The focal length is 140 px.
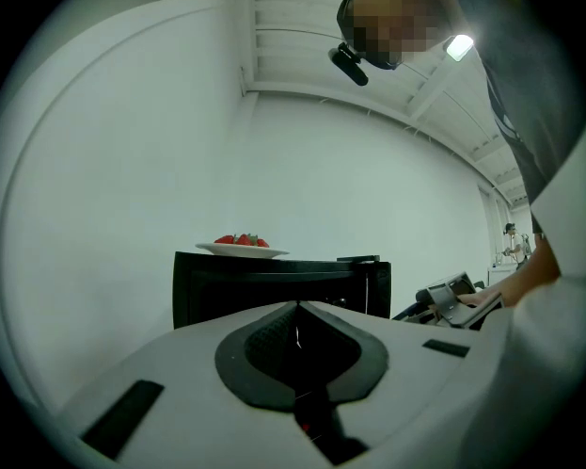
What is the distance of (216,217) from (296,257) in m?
0.589

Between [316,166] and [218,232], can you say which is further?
[316,166]

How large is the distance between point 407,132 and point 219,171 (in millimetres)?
2176

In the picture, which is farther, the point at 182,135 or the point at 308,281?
the point at 182,135

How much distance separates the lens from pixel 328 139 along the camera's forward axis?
3.547 feet

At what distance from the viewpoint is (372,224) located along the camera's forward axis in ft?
3.434

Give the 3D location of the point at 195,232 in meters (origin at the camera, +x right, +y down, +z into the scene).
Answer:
(-0.541, -0.011, 0.703)

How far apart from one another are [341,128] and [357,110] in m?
0.443

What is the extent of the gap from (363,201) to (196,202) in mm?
1165

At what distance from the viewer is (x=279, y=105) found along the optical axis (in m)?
1.068

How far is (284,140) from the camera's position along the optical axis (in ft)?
3.377

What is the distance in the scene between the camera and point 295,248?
3.135ft

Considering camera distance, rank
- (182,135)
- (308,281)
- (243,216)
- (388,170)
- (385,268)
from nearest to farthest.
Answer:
(308,281)
(385,268)
(182,135)
(243,216)
(388,170)

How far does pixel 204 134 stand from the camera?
25.16 inches

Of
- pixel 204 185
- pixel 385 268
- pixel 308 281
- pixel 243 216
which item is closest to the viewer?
pixel 308 281

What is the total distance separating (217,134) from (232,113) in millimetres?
341

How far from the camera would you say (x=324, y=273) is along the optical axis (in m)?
0.250

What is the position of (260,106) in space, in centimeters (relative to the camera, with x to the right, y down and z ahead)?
(-31.5, -118.7, 104.2)

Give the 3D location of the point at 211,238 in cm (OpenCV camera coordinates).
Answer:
(-51.6, 2.8, 83.1)

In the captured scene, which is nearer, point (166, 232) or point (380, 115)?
point (166, 232)

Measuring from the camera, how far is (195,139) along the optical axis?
22.56 inches

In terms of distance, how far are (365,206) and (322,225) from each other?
0.411 m

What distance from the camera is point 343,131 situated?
111.4cm
